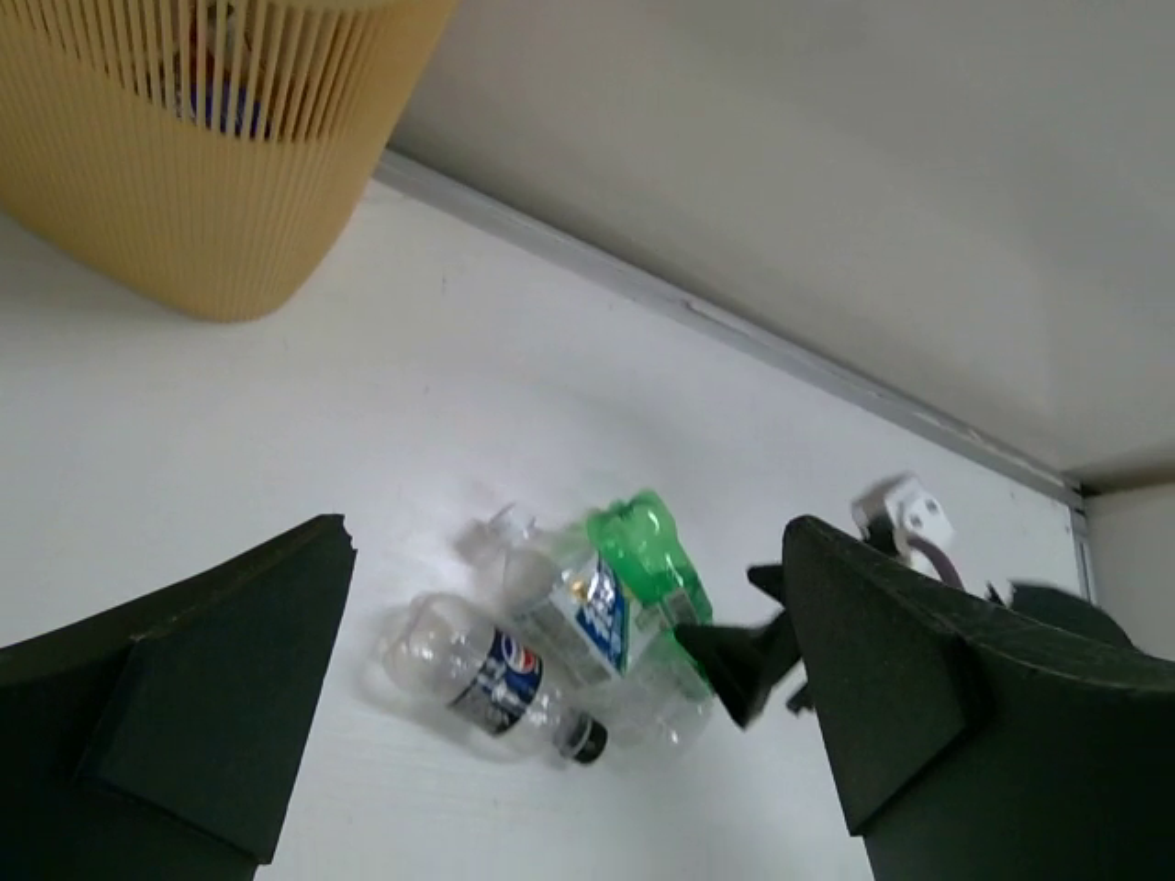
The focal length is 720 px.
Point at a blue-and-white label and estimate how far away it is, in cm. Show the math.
Position in the image: (503, 689)
Endpoints: (477, 726), (526, 646)
Span in pixels = √((526 - 477)² + (726 - 646)²) = 94 px
Actual span ≈ 5.5 cm
Depth = focal length · actual span / span in pixels = 720 · 5.5 / 94 = 42.1 cm
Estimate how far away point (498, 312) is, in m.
0.575
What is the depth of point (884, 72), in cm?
47.5
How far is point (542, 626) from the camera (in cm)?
46.2
